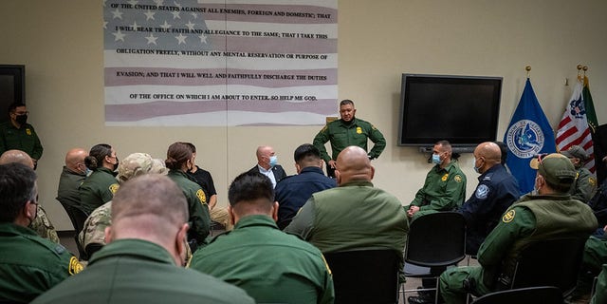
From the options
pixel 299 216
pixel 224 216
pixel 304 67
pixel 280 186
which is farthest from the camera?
pixel 304 67

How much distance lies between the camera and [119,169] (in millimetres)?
3320

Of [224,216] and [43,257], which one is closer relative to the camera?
[43,257]

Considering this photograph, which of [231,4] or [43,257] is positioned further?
[231,4]

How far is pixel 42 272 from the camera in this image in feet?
5.92

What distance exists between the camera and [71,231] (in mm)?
6297

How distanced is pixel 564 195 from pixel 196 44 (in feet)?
15.5

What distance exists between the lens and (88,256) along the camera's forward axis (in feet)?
9.70

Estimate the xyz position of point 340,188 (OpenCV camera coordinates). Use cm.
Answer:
(19, 18, 268)

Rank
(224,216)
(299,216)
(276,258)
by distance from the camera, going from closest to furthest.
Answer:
(276,258) < (299,216) < (224,216)

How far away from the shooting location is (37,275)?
1794mm

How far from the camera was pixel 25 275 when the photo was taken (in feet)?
5.82

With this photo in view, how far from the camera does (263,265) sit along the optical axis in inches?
66.1

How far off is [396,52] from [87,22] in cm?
387

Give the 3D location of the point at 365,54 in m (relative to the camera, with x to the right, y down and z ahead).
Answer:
(0.82, -1.28, 7.02)

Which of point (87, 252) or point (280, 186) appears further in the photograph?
point (280, 186)

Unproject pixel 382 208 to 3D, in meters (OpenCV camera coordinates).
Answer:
(0.39, 0.28, 2.62)

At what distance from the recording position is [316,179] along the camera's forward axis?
3650 mm

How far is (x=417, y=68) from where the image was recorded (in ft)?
23.7

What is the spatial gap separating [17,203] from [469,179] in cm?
662

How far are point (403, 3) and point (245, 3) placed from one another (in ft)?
7.03

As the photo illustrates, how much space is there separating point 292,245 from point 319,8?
5482 millimetres

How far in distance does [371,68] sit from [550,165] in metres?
4.35
